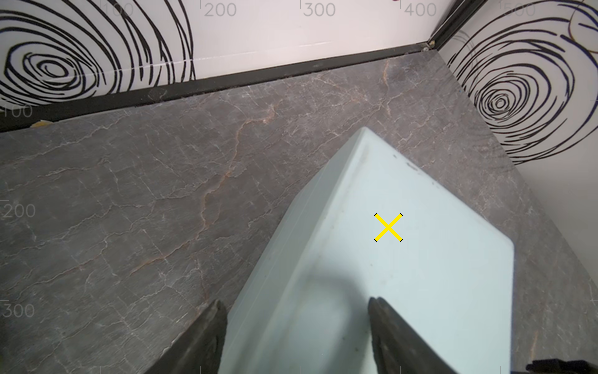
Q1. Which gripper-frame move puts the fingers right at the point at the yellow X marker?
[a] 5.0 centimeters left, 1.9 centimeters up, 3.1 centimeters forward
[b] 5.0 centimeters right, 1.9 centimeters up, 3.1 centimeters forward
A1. b

